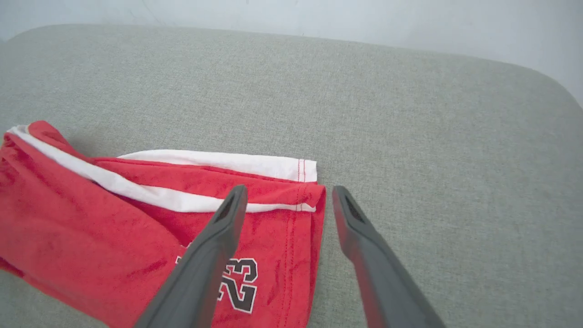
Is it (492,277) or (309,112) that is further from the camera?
(309,112)

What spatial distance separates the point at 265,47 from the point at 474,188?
322 mm

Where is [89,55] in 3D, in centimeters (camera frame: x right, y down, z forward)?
(-32.0, -19.7, 33.6)

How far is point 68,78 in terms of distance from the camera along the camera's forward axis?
0.985 feet

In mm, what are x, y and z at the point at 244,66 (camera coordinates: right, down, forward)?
(-63, -154, 300)

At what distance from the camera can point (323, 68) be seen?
0.297 meters

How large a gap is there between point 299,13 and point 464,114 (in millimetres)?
390

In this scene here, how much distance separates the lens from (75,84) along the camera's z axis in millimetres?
289

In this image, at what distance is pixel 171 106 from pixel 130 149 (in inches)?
2.61

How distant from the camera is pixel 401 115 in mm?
248

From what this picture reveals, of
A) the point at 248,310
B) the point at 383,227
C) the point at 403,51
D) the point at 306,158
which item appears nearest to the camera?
the point at 248,310

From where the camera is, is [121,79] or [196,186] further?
[121,79]

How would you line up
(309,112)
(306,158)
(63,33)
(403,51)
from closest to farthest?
(306,158)
(309,112)
(403,51)
(63,33)

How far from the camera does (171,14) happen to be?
1.718ft

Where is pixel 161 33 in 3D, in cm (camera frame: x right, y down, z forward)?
(-22.6, -25.3, 37.6)

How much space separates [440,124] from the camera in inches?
9.54

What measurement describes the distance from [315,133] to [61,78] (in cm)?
37.7

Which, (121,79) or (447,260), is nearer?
(447,260)

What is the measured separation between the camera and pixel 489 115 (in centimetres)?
25.1

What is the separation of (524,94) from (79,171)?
0.510 meters

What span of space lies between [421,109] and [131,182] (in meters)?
0.305

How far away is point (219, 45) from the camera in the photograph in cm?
34.0

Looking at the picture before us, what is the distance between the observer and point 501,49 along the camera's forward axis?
0.417 meters
